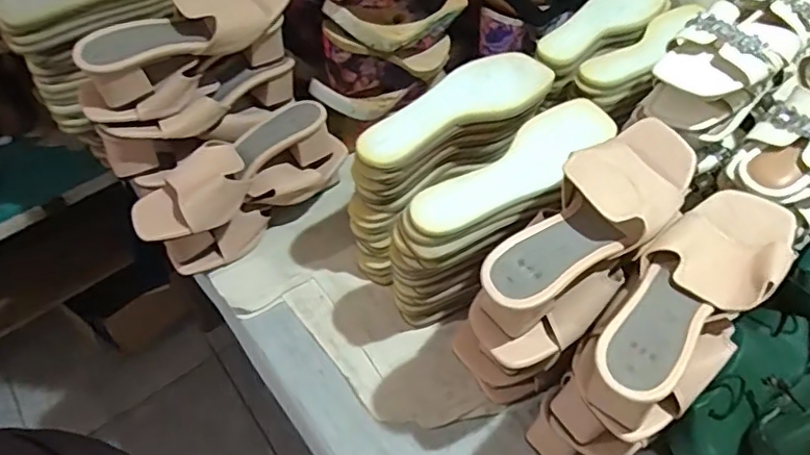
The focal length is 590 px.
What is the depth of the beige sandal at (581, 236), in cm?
49.7
